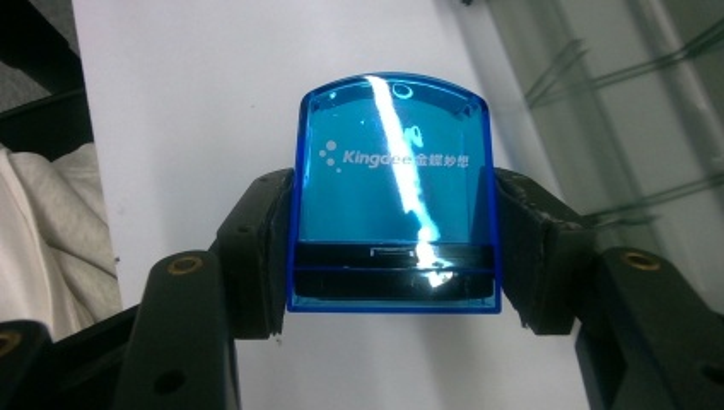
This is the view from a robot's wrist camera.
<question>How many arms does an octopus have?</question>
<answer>Eight arms</answer>
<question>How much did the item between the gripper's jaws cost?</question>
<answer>I can't tell its price from the photo.</answer>
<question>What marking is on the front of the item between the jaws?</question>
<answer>White Kingdee logo with Chinese characters</answer>
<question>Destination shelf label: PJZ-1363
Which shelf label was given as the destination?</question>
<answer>PJZ-1363</answer>
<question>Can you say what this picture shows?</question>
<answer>A black gripper has its jaws on either side of a translucent blue plastic item above a white surface, with pale cloth off to the left.</answer>
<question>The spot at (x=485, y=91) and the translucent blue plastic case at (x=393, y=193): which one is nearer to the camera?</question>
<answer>The translucent blue plastic case at (x=393, y=193).</answer>
